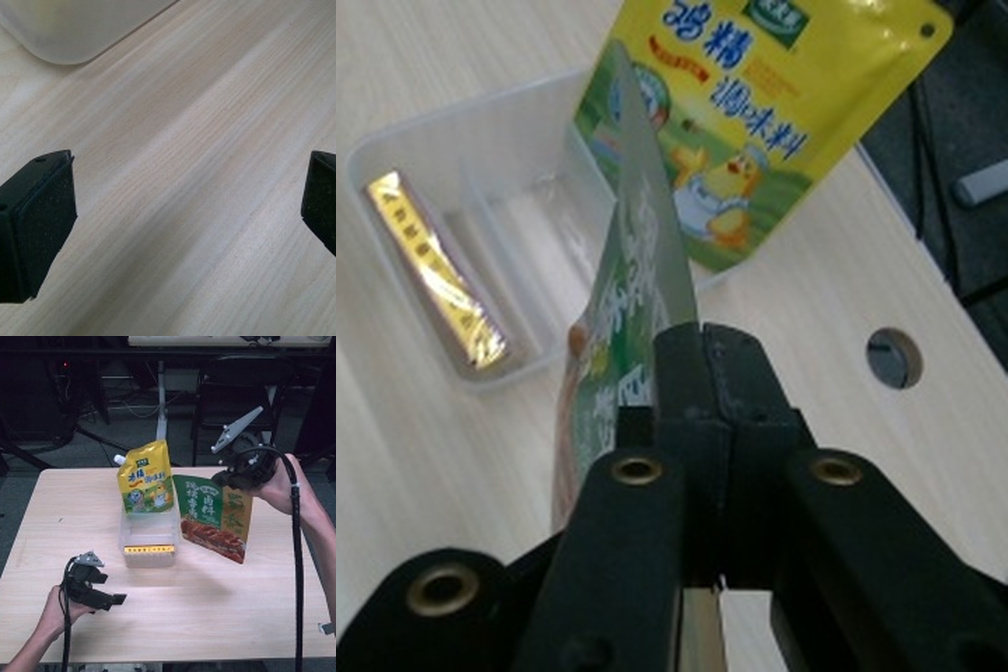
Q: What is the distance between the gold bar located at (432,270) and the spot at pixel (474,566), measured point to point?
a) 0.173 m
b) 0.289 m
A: b
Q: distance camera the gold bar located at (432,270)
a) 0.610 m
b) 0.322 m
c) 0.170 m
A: b
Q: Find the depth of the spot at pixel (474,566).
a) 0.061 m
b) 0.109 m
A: a
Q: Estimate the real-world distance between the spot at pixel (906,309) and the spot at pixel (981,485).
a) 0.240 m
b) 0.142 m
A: b
